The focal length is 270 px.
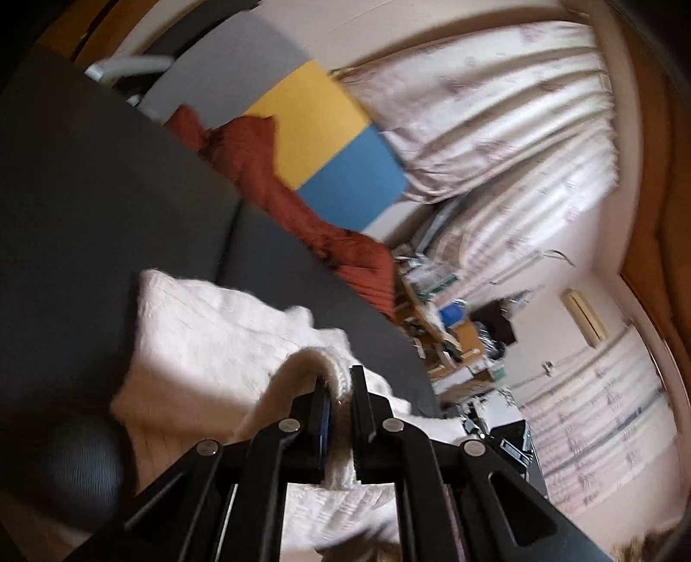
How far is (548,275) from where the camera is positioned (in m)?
2.12

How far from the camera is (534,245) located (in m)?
1.56

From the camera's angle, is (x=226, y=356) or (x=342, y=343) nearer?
(x=226, y=356)

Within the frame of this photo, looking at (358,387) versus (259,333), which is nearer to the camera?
(358,387)

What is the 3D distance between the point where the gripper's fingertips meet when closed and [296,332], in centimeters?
24.9

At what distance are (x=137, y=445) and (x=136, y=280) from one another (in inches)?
6.03

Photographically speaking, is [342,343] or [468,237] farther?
[468,237]

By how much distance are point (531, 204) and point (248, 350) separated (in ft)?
5.97

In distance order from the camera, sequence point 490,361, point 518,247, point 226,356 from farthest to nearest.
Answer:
point 490,361 > point 518,247 > point 226,356

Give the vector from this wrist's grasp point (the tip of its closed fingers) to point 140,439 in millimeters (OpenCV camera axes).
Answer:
(-144, 65, 3)

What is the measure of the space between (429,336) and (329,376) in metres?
1.75

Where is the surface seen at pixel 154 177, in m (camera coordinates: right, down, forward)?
(-0.261, -0.174, 0.277)

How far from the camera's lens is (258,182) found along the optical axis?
0.63 m

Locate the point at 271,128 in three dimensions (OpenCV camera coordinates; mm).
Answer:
(-209, -527, 669)

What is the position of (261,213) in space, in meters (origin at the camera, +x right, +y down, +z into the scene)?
(-0.158, -0.176, 0.500)

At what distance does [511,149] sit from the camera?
3.320ft

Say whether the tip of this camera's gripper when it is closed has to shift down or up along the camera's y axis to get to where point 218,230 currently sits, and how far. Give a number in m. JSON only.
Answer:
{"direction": "up", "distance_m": 0.141}

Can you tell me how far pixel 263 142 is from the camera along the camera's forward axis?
672 mm

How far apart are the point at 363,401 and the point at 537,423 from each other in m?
3.21

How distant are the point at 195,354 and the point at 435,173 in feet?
4.26

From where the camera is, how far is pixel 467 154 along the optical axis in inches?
41.85

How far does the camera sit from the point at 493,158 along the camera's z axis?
1053mm

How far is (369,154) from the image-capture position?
1.00 metres

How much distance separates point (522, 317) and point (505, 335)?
1.616ft

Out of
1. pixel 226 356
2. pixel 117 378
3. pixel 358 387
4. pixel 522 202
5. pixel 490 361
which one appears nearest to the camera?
pixel 358 387

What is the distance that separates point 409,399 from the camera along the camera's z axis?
2.155ft

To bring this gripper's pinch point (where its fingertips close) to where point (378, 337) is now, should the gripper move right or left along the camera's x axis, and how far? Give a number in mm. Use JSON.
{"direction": "right", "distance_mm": 104}
